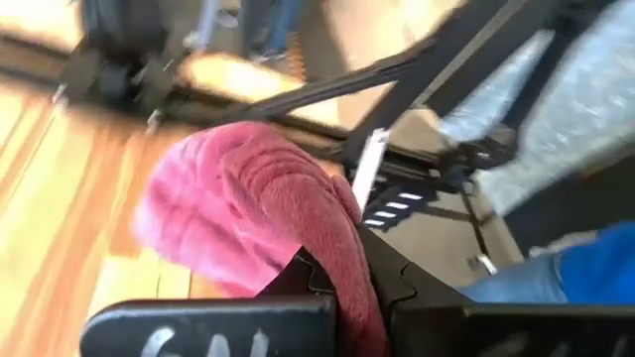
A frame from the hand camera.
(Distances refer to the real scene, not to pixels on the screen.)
range the point at (512, 177) to the point at (45, 148): 228 cm
the point at (174, 237) depth value: 15 cm
depth of the point at (144, 54): 40 cm
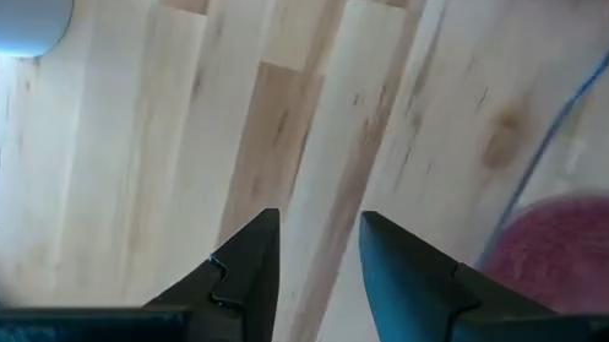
range the point at (567, 72) to the point at (253, 45): 18 cm
the point at (567, 72) depth value: 21 cm
depth of the point at (352, 163): 25 cm
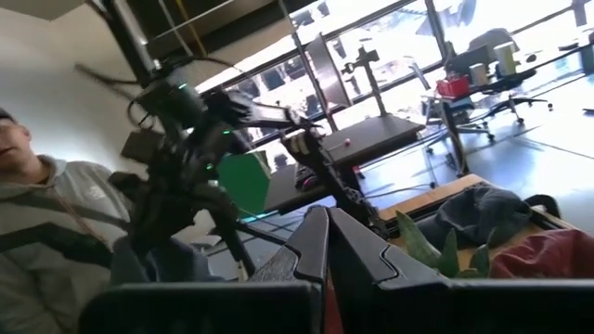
range the point at (299, 262) to the point at (136, 184): 39 cm
the point at (136, 184) depth value: 39 cm
depth of the point at (578, 250): 52 cm
